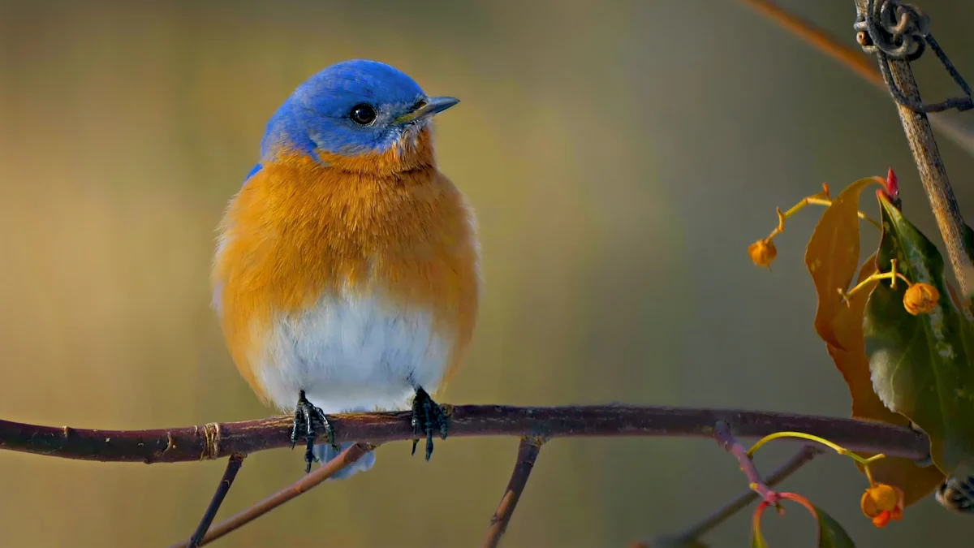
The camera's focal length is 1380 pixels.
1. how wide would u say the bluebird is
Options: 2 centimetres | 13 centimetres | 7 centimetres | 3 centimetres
7 centimetres
